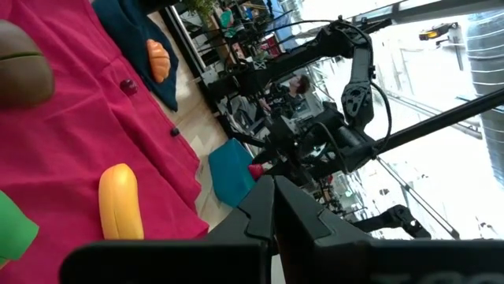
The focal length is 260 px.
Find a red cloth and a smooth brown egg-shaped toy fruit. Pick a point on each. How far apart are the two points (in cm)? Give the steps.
Red cloth: at (98, 128), depth ≈ 27.4 cm
Smooth brown egg-shaped toy fruit: at (27, 77), depth ≈ 18.5 cm
Difference in the image plane ≈ 3.2 cm
Depth difference = 27.4 - 18.5 = 8.9 cm
Total distance = √(difference in the image plane² + depth difference²) = √(3.2² + 8.9²) = 9.5 cm
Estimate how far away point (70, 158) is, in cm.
23.4
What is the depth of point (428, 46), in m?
3.178
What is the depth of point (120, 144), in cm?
29.6
